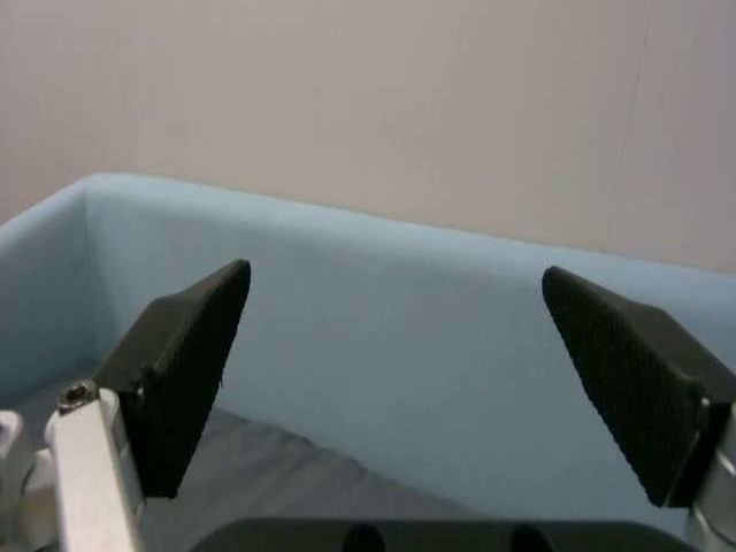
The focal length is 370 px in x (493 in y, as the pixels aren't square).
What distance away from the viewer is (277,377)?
0.839 meters

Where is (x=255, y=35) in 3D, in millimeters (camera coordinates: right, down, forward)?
(-230, -380, 773)

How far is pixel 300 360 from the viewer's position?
80.6 centimetres

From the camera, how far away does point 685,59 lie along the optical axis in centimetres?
56.4

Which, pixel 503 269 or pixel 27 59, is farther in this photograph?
pixel 27 59

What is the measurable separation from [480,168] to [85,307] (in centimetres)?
96.8

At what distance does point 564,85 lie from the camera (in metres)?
0.620

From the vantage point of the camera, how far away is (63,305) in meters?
0.880

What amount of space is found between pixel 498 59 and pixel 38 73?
3.877 ft

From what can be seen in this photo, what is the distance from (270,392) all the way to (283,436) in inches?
3.12

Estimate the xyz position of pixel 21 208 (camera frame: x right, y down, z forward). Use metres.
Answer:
(-1.061, -0.160, 1.133)

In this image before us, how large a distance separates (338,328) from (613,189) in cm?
52.4

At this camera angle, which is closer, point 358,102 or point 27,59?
point 358,102

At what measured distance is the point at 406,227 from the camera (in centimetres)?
70.5

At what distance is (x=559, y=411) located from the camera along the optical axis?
2.095 ft

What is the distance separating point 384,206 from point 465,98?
0.214m

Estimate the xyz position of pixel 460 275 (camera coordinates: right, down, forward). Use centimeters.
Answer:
(16.6, -0.3, 65.4)

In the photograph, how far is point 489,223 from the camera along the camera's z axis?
0.697 m

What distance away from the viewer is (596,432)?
622 mm

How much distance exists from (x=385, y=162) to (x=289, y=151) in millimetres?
218
